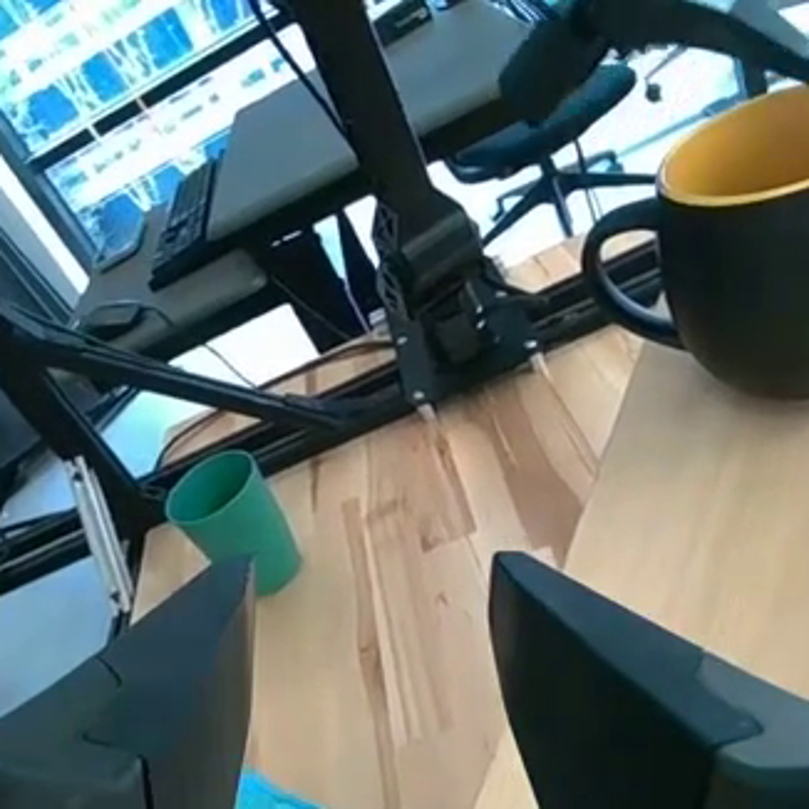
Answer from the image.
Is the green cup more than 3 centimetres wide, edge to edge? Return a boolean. True
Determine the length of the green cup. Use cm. 11.8
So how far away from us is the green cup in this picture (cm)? 60.7
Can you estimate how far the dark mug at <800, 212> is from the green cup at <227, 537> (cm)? 42.8
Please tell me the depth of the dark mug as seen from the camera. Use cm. 27.9
